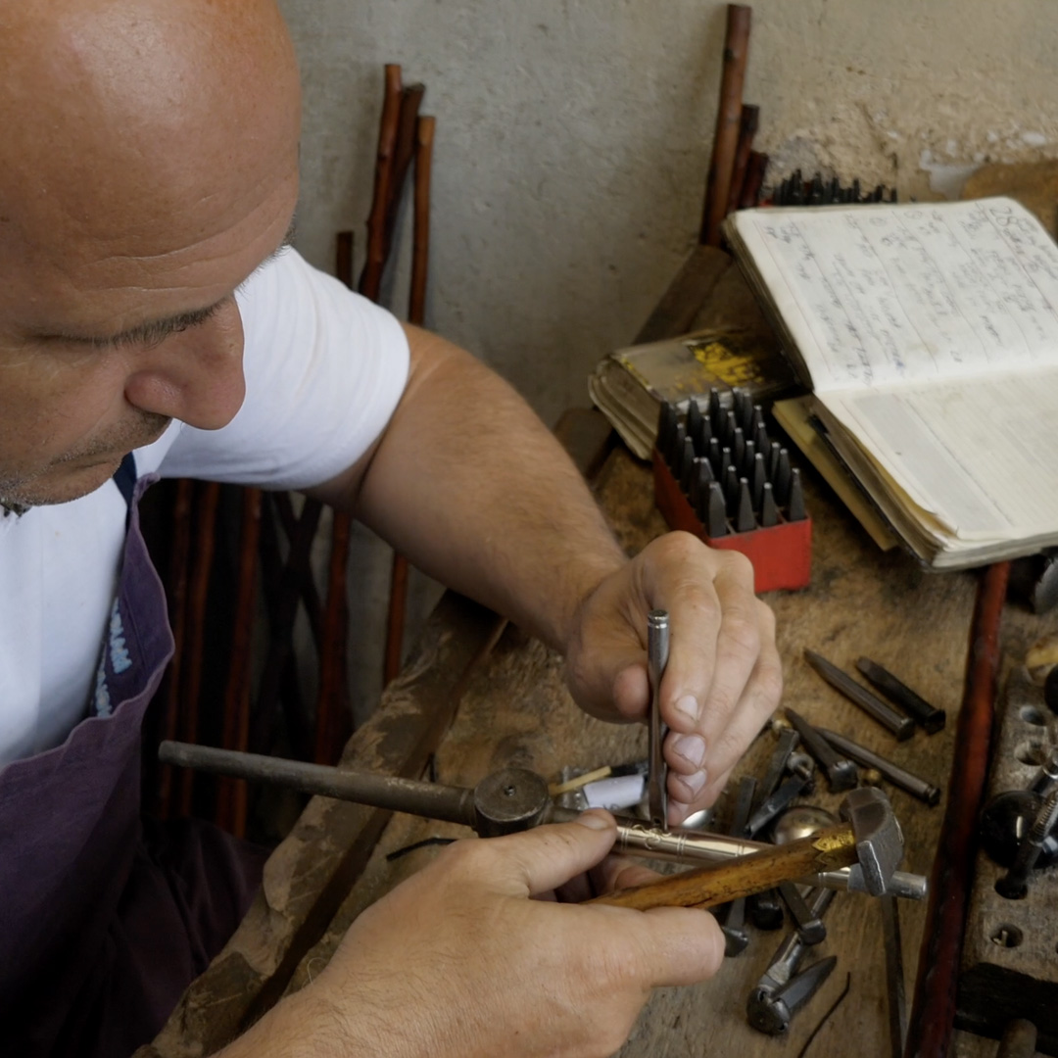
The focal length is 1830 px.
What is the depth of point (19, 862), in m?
0.892
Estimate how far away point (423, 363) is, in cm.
112.5
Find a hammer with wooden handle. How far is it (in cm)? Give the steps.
Position in the image: (788, 861)
Opposite edges: (593, 901), (899, 830)
Apparent span = sqrt((899 - 593)^2 + (901 - 830)^2) = 314 px
Real span ≈ 12.5 cm
Distance from the camera = focal length * real span / apparent span = 1830 * 12.5 / 314 = 72.9 cm
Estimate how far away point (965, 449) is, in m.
1.038
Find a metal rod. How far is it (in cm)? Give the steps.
Position in the image: (329, 780)
Opposite edges: (158, 748), (472, 808)
Apparent span = sqrt((472 - 158)^2 + (808 - 748)^2) = 320 px
Real span ≈ 14.3 cm
Distance from the camera = focal length * real span / apparent span = 1830 * 14.3 / 320 = 81.8 cm
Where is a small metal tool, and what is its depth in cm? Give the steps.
Position in the image: (655, 717)
Opposite edges: (657, 609), (659, 828)
Apparent span = sqrt((659 - 657)^2 + (828 - 609)^2) = 219 px
Real span ≈ 9.7 cm
Distance from the camera = focal length * real span / apparent span = 1830 * 9.7 / 219 = 81.1 cm
